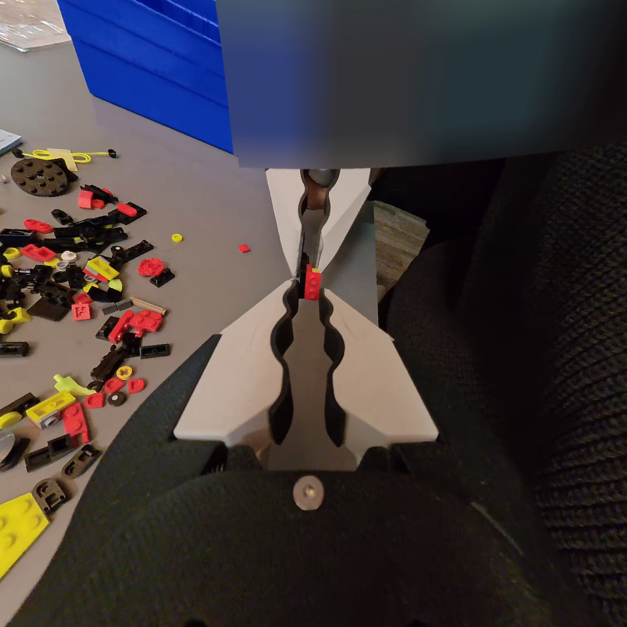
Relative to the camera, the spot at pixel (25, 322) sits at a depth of 0.154 metres.
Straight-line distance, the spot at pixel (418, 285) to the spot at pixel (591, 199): 0.145 metres.
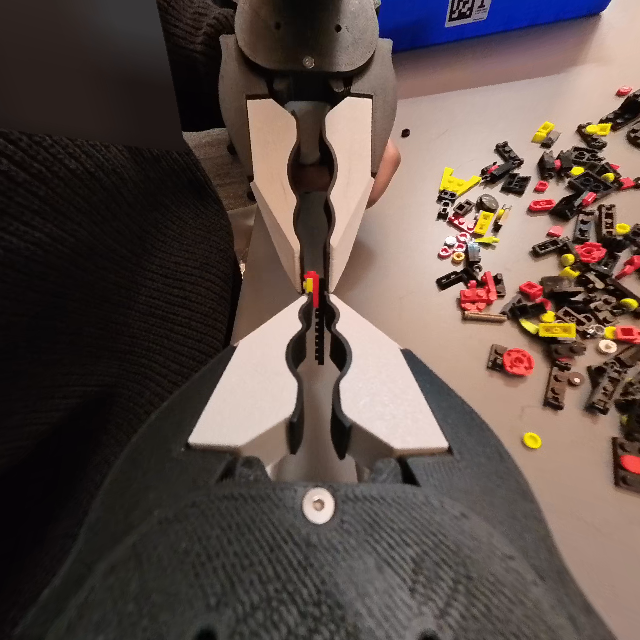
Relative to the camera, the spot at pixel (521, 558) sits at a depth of 0.044 metres.
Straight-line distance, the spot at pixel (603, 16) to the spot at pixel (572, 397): 0.391 metres.
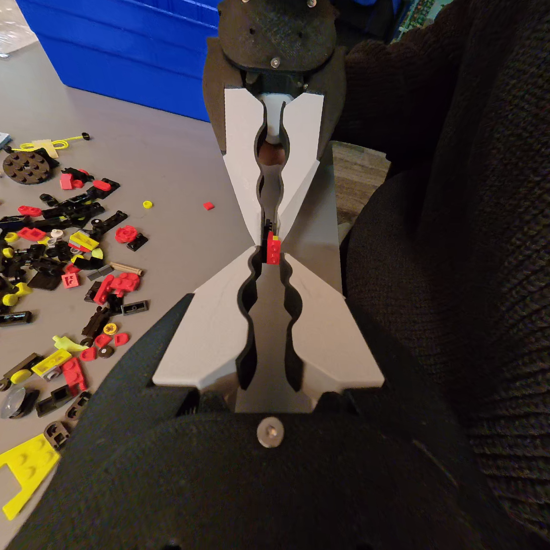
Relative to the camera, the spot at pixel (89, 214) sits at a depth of 0.202 metres.
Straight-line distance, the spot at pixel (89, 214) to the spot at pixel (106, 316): 0.102 metres.
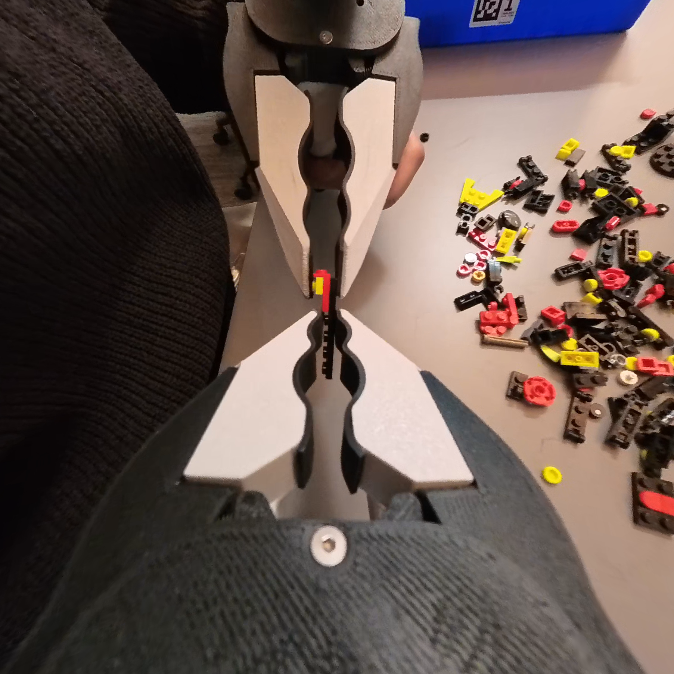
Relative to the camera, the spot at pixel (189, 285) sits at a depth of 0.195 metres.
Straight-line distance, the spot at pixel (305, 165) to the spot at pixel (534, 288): 0.172 metres.
